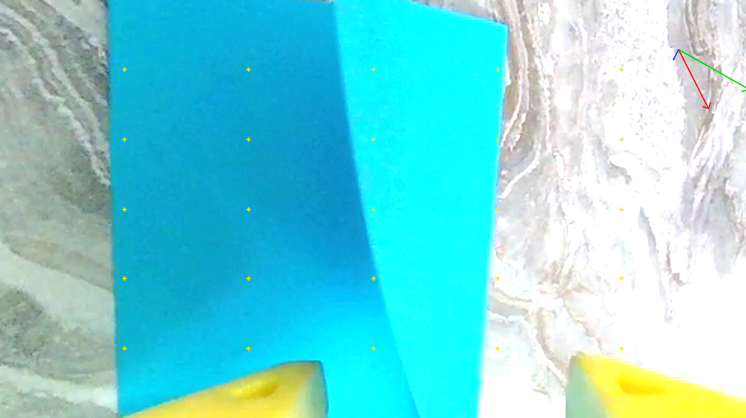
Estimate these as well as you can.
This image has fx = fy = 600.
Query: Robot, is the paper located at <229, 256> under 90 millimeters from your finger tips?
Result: yes
